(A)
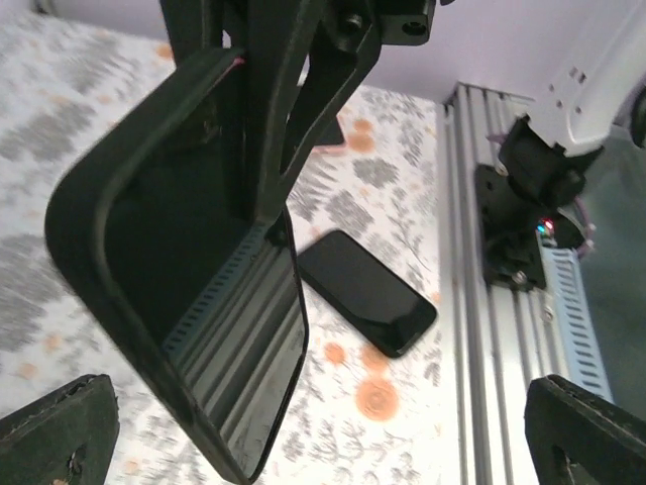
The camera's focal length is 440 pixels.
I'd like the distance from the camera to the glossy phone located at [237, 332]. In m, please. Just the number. 0.128
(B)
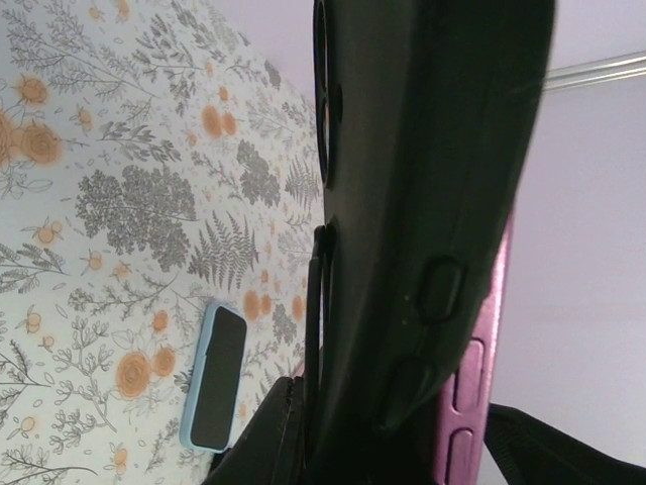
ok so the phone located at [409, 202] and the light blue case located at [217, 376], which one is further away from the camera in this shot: light blue case
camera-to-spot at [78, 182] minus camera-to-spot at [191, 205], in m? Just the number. -0.134
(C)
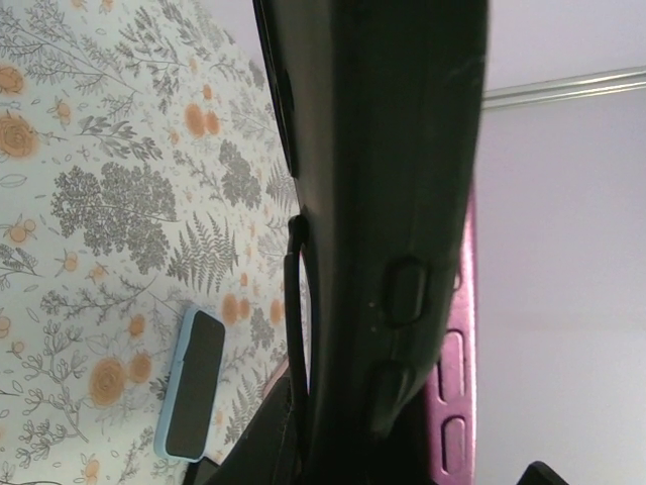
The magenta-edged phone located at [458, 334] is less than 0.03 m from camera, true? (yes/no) No
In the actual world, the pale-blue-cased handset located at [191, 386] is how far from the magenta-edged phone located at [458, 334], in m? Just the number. 0.451
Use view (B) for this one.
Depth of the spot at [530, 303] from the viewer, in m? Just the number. 0.781
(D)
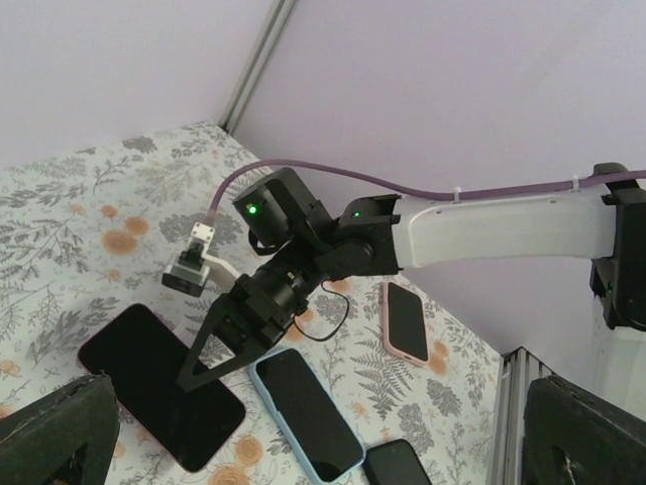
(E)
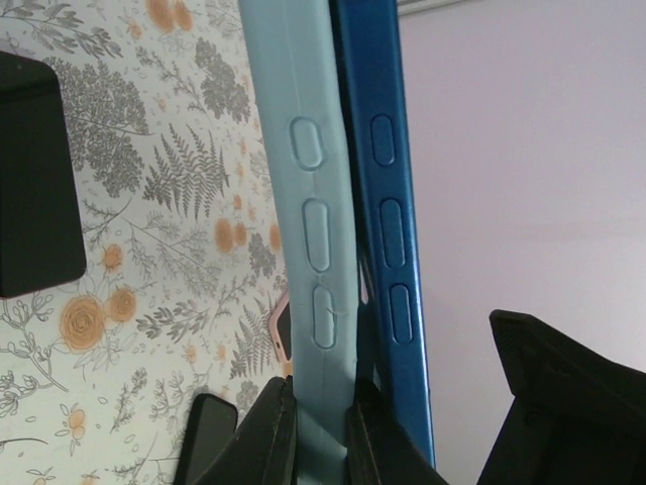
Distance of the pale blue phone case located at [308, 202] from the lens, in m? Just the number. 0.069
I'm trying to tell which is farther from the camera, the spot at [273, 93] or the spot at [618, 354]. spot at [618, 354]
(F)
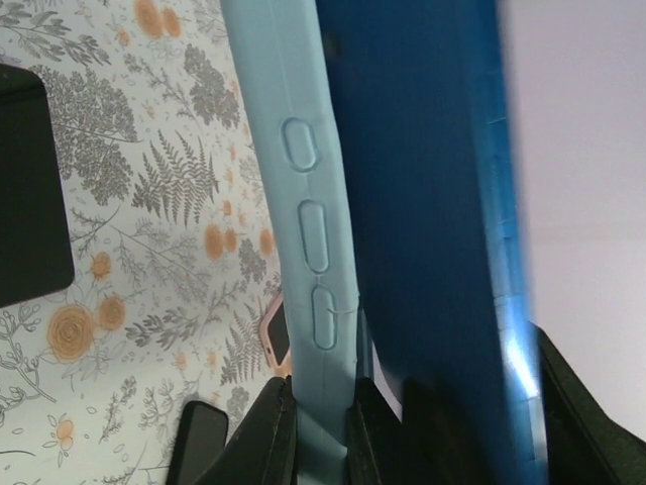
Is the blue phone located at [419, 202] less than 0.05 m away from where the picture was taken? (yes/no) No
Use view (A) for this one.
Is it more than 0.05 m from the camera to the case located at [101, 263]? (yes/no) Yes
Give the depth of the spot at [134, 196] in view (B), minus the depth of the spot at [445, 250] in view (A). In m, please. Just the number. -0.120
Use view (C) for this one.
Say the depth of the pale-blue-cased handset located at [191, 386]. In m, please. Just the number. 0.451
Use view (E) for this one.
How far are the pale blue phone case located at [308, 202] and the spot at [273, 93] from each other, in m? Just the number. 0.017
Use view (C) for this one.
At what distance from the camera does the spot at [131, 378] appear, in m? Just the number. 0.387
